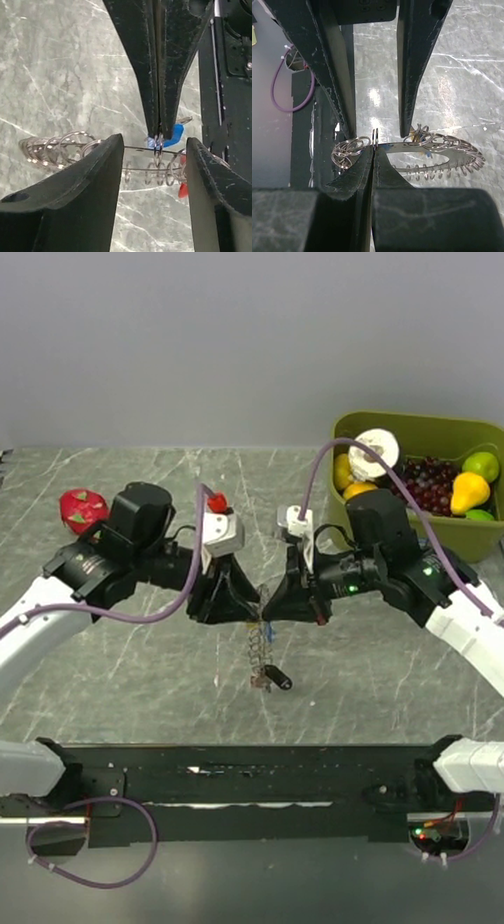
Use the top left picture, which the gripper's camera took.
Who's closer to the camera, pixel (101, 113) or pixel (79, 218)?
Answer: Pixel (79, 218), I think.
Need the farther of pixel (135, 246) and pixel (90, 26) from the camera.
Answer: Pixel (90, 26) is deeper.
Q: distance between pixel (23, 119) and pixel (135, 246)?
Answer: About 0.22 meters apart.
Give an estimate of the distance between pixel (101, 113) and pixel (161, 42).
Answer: Roughly 0.33 meters.
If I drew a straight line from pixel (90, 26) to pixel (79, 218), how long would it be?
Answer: It comes to 0.45 meters.
